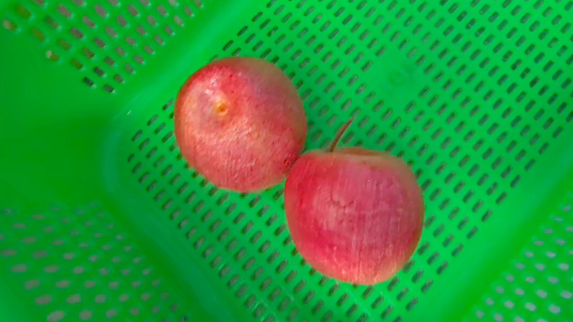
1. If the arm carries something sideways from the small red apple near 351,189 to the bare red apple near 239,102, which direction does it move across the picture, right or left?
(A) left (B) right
(A) left
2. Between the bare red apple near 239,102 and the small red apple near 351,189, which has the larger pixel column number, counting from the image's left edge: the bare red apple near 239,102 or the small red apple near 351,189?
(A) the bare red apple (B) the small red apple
(B) the small red apple
